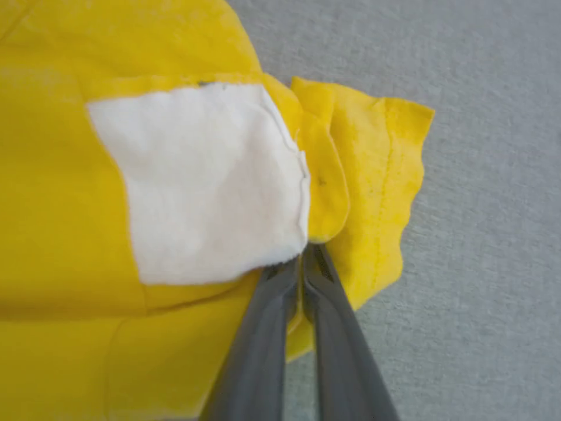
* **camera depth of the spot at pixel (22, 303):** 8.6 cm
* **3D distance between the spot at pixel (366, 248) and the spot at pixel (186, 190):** 6.4 cm
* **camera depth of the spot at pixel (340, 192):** 9.6 cm
